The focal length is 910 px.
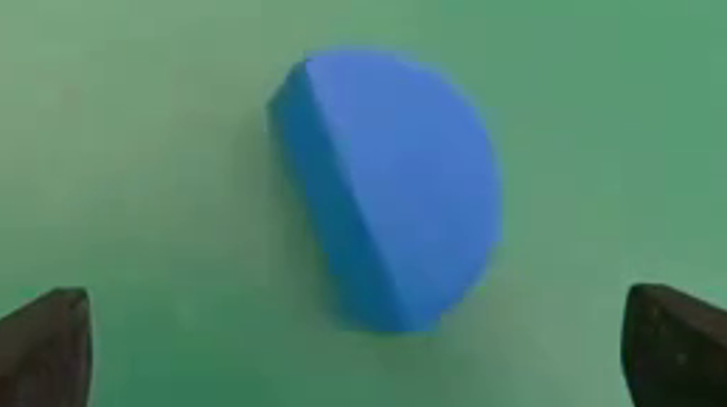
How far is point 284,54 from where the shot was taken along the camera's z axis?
14.5cm

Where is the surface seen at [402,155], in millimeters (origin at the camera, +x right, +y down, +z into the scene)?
(5, -6, 116)

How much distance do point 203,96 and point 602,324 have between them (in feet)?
0.243

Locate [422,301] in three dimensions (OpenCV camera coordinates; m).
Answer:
(0.007, 0.012, 0.116)

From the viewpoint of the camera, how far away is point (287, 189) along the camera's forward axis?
5.61 inches

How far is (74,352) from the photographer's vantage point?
9.5 cm

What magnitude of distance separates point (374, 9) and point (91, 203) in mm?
56

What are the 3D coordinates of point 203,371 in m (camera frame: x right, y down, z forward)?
(-0.025, 0.026, 0.137)

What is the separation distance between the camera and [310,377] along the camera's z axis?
0.140 metres

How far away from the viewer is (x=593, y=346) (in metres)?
0.151

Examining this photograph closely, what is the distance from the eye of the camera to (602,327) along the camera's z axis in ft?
0.498

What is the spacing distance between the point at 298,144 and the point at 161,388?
1.69 inches

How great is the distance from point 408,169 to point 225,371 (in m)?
0.046

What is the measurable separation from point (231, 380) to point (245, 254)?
1.9 cm

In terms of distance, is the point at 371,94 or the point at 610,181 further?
the point at 610,181

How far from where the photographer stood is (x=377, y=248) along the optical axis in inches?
4.49

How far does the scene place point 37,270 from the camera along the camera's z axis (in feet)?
0.434

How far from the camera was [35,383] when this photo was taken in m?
0.084

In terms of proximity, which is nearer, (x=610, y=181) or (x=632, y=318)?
(x=632, y=318)

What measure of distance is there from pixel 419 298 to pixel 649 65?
7.0 centimetres
